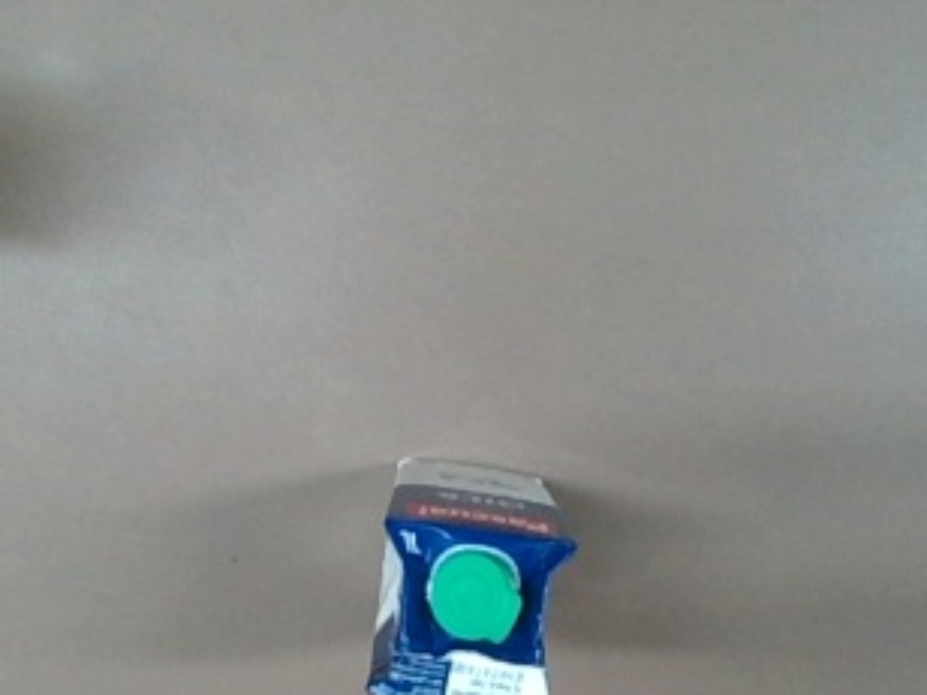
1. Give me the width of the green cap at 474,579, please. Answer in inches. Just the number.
1.3
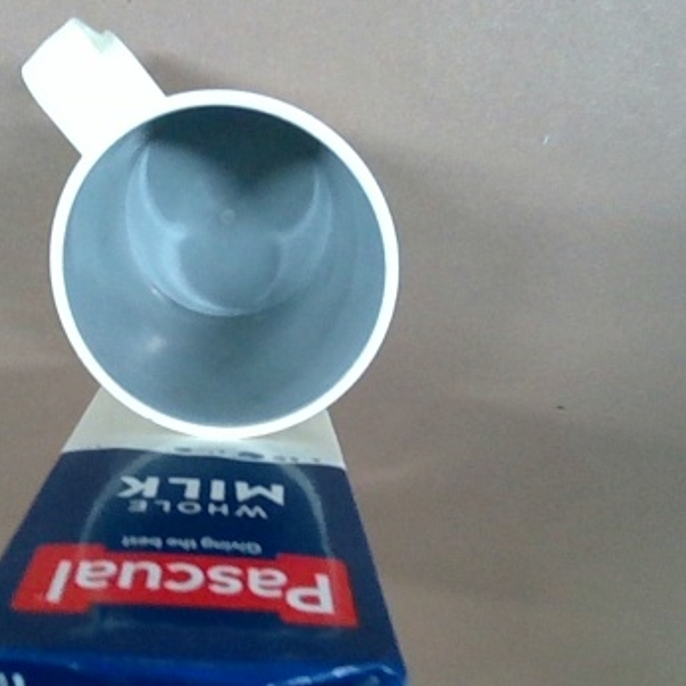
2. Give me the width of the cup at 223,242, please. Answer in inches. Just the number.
3.2
